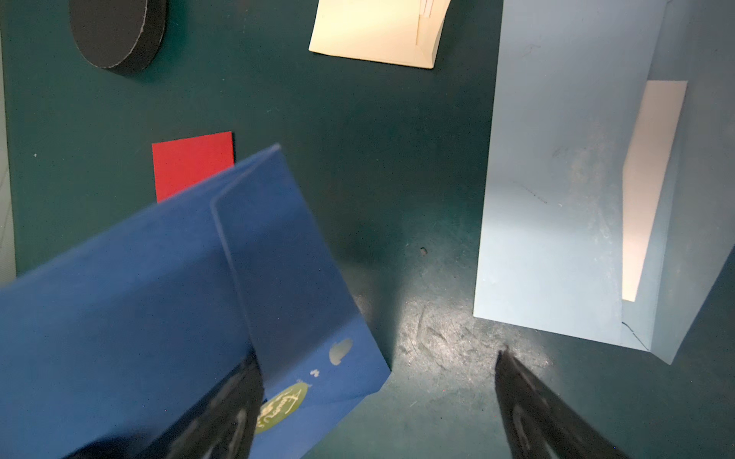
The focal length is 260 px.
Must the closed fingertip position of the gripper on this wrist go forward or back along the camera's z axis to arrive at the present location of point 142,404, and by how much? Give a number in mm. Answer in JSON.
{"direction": "back", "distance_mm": 21}

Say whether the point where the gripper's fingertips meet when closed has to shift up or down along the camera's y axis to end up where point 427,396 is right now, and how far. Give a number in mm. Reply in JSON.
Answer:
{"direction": "down", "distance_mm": 83}

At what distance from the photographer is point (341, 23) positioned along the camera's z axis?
8.54 inches

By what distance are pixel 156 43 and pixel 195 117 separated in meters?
0.084

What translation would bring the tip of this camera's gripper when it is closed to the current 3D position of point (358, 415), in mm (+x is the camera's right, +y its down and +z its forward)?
(-14, 111, 139)

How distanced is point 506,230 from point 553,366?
98 millimetres

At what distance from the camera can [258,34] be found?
0.241 m

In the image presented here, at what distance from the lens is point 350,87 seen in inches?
8.59

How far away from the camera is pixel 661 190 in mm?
162

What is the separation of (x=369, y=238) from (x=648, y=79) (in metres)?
0.209

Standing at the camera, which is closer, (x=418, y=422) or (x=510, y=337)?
(x=510, y=337)

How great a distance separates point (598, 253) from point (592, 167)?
0.054 metres

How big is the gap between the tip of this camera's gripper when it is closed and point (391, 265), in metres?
0.124

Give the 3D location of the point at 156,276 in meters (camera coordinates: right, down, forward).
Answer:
(-0.054, 0.012, 0.063)

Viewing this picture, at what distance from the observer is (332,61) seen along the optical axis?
0.222m

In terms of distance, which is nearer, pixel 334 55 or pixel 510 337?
pixel 510 337

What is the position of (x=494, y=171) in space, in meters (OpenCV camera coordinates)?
(0.090, -0.037, 0.190)

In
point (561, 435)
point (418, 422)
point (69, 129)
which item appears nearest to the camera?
point (561, 435)

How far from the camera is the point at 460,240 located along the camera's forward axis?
200 mm

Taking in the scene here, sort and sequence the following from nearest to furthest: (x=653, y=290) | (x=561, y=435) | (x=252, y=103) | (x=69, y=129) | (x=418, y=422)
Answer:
(x=561, y=435)
(x=653, y=290)
(x=418, y=422)
(x=252, y=103)
(x=69, y=129)

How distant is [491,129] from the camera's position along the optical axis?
18.9 cm

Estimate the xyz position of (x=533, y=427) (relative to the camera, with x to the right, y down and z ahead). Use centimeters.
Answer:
(4.8, 5.7, 7.8)

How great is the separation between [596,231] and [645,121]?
7.0cm

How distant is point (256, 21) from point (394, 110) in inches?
6.30

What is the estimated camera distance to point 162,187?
28.6cm

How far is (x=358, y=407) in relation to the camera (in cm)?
23.4

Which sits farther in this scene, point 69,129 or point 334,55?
point 69,129
